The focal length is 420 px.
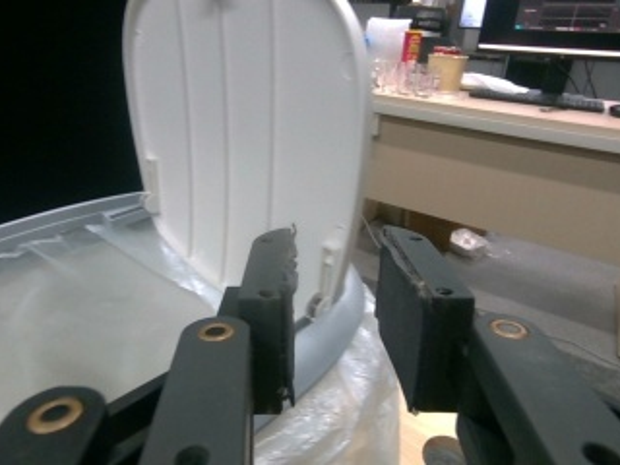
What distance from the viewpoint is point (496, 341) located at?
0.069 m

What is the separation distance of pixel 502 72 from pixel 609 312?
1.062 metres

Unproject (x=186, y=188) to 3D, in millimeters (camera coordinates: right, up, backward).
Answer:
(-71, 25, -241)

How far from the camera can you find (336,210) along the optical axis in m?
0.161

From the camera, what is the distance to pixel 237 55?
180 millimetres

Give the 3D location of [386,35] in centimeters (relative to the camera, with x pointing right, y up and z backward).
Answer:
(30.9, 79.7, -170.8)

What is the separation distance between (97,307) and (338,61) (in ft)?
0.729

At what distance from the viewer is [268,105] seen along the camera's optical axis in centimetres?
17.5

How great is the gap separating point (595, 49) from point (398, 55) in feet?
2.222

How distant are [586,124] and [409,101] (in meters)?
0.536

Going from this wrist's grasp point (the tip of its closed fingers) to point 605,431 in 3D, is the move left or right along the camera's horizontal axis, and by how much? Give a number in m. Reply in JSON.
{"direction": "right", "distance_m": 0.030}

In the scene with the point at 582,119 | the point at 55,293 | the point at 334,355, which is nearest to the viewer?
the point at 334,355

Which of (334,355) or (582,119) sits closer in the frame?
(334,355)

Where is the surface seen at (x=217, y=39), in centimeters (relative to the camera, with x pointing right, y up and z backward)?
(-4.1, 8.5, -18.5)

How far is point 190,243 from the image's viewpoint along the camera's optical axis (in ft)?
0.827

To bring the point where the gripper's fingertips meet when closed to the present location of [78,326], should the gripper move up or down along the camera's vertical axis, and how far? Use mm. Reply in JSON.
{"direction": "down", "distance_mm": 54}

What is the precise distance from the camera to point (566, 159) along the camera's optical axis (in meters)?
1.328

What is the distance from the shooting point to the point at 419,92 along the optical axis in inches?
61.92

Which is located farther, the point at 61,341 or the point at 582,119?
the point at 582,119

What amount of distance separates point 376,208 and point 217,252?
6.387ft

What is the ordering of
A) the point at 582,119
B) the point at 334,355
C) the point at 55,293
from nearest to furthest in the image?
1. the point at 334,355
2. the point at 55,293
3. the point at 582,119

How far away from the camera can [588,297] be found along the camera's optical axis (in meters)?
1.781

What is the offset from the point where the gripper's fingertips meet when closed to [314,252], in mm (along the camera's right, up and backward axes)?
(-4, -2, -63)

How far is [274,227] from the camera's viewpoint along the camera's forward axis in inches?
7.60

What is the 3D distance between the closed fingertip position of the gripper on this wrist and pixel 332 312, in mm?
65

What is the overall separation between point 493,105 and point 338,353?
59.61 inches
